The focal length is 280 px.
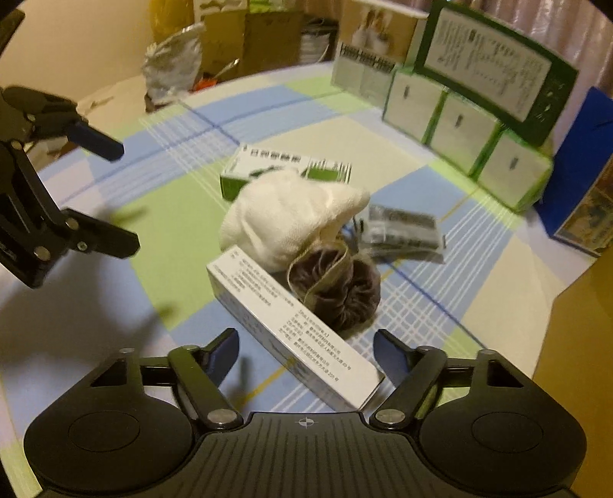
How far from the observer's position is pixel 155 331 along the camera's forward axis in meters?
0.177

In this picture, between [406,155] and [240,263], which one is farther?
[406,155]

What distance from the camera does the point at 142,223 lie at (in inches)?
9.02

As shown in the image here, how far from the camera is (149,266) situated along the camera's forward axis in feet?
0.674

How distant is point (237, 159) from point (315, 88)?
29.2cm

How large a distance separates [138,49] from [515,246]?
70.87 inches

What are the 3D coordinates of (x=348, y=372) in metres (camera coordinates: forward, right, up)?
(0.142, 0.022, -0.056)

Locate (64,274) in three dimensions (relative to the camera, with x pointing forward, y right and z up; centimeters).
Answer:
(18.7, -21.2, -0.8)

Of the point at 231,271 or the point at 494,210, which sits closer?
the point at 231,271

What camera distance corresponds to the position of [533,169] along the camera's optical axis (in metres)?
0.256

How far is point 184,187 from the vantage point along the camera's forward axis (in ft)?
0.859

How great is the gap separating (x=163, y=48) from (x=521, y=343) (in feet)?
4.125

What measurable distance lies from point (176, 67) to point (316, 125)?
0.898 metres

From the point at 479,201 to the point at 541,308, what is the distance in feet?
0.511

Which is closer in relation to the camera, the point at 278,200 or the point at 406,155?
the point at 278,200

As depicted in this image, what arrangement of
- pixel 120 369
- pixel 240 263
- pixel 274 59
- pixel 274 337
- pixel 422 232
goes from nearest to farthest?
1. pixel 120 369
2. pixel 274 337
3. pixel 240 263
4. pixel 422 232
5. pixel 274 59

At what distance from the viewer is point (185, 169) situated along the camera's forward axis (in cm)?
27.8

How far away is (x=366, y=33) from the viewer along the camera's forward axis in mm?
335

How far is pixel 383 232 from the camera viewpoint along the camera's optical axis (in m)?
0.227

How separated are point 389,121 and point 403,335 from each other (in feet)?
1.077

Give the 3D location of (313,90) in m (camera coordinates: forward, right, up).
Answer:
(0.431, 0.013, 0.303)

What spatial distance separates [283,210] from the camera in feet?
0.619

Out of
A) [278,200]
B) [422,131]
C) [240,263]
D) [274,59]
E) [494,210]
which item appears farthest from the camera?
[274,59]
